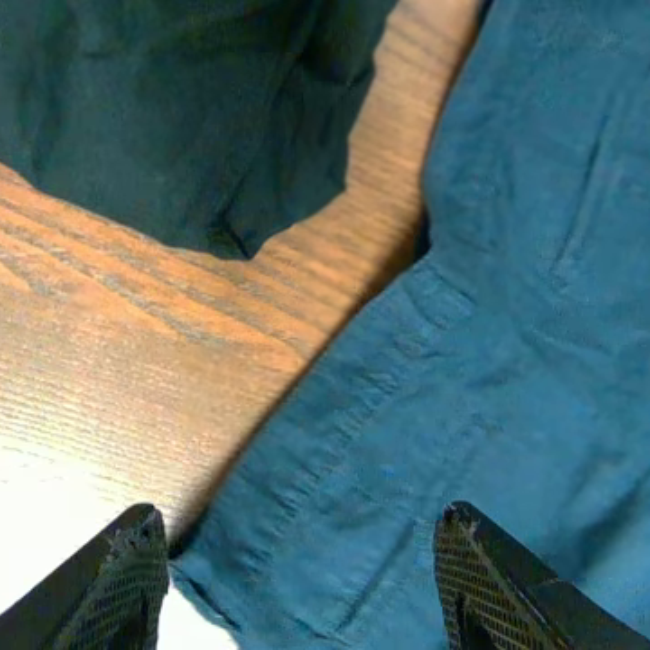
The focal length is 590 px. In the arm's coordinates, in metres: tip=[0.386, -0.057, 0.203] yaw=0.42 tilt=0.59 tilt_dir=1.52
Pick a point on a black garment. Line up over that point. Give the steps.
Black garment: at (167, 107)
Where the gripper would land: (178, 416)
Offset right in the picture ≈ -0.012 m
Offset up in the picture ≈ 0.142 m
Picture right, in the arm's axes = (cos(yaw), sin(yaw)) = (cos(0.42), sin(0.42)) = (0.913, 0.408)
Picture up, in the arm's axes = (-sin(yaw), cos(yaw)) = (-0.408, 0.913)
Move = offset right * picture right + offset up * picture up = -0.012 * (0.913, 0.408) + 0.142 * (-0.408, 0.913) = (-0.069, 0.125) m
New position = tip + move = (0.386, -0.057) + (-0.069, 0.125) = (0.317, 0.068) m
Distance to move = sqrt((-0.069)^2 + 0.125^2) = 0.143 m
Lined up before moving (within 0.02 m)? 0.143 >= 0.02, so no
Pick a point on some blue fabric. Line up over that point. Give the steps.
Blue fabric: at (553, 387)
Where the gripper would land: (178, 416)
Offset right in the picture ≈ 0.225 m
Offset up in the picture ≈ 0.013 m
Picture right, in the arm's axes = (cos(yaw), sin(yaw)) = (cos(0.42), sin(0.42)) = (0.913, 0.408)
Picture up, in the arm's axes = (-sin(yaw), cos(yaw)) = (-0.408, 0.913)
Move = offset right * picture right + offset up * picture up = 0.225 * (0.913, 0.408) + 0.013 * (-0.408, 0.913) = (0.200, 0.104) m
New position = tip + move = (0.386, -0.057) + (0.200, 0.104) = (0.586, 0.047) m
Distance to move = sqrt(0.200^2 + 0.104^2) = 0.225 m
Lined up before moving (within 0.02 m)? 0.225 >= 0.02, so no
